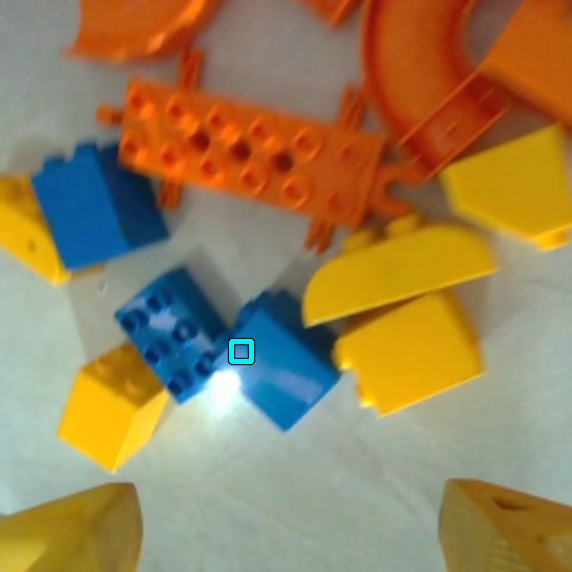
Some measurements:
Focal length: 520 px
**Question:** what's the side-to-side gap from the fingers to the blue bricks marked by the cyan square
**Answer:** 1.6 cm to the left

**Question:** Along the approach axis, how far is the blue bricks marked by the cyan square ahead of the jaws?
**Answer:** 9.5 cm

